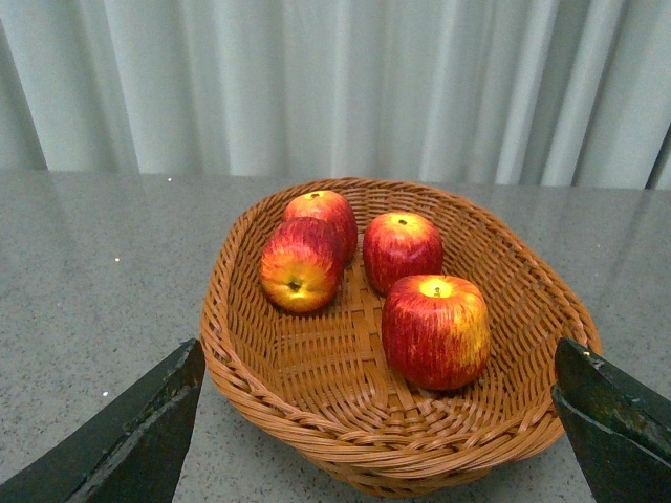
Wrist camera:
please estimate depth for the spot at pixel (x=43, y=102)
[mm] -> It's 622 mm away.
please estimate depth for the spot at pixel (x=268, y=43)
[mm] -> It's 602 mm away.
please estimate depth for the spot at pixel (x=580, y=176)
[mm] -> It's 683 mm away.
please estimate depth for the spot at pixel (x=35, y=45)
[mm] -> It's 584 mm away.
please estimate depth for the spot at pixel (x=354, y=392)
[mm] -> It's 270 mm away.
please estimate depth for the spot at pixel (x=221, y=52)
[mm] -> It's 589 mm away.
